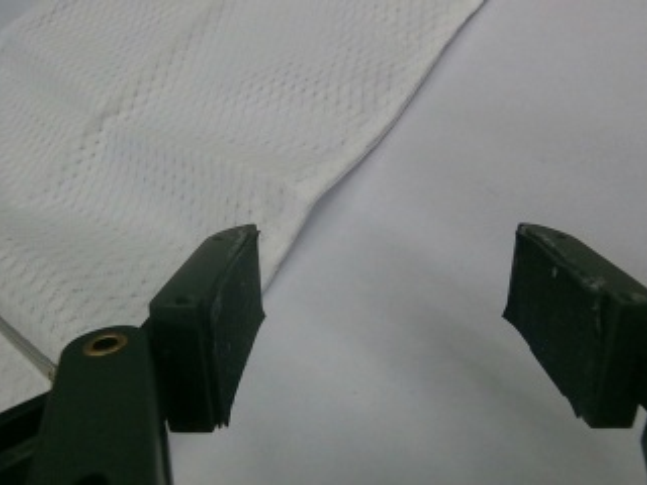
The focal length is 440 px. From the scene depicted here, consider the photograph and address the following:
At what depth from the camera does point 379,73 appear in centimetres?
20.3

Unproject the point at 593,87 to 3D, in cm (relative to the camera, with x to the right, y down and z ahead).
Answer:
(10.9, -6.3, 16.8)

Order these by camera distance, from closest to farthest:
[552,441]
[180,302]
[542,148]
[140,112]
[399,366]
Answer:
[180,302] → [552,441] → [399,366] → [542,148] → [140,112]

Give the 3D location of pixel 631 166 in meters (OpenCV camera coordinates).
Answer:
(0.110, -0.027, 0.147)

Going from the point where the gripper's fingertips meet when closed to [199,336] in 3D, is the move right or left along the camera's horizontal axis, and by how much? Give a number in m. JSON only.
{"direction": "left", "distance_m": 0.038}

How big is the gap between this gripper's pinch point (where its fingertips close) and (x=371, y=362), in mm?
44

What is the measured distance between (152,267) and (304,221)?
0.066 metres

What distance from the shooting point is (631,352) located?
6.8cm

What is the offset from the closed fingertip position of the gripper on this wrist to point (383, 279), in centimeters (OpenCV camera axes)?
(0.3, 0.5, 4.4)

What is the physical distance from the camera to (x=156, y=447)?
53 millimetres

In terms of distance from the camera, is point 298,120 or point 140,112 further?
point 140,112

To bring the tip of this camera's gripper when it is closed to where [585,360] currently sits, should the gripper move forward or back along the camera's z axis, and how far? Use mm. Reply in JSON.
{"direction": "back", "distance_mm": 37}

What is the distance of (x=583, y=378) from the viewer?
0.074 metres

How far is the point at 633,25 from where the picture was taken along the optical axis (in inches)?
6.95

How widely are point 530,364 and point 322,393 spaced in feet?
0.215

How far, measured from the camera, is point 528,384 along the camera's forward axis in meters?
0.125

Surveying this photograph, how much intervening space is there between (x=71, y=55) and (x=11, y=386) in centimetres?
21.2

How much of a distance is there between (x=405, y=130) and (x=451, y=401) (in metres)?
0.111

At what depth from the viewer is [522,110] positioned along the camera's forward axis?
173 millimetres

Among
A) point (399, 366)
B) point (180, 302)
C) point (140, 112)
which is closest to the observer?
point (180, 302)

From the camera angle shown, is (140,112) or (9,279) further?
(140,112)

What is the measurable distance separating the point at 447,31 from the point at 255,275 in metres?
0.166

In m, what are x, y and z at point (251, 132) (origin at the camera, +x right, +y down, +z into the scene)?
(-0.033, -0.051, 0.208)

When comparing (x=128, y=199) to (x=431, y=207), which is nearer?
(x=431, y=207)

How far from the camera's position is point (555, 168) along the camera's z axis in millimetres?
156

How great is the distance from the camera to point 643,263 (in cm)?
13.0
